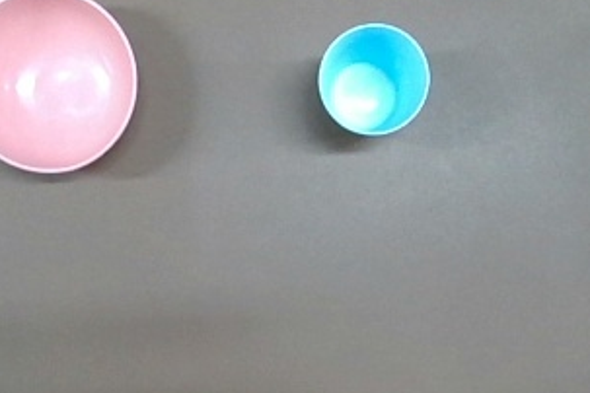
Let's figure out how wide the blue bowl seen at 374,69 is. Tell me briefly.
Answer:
About 3.2 in, judging by the image.
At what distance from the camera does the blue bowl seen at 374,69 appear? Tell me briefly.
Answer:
I'd estimate 23.1 in.
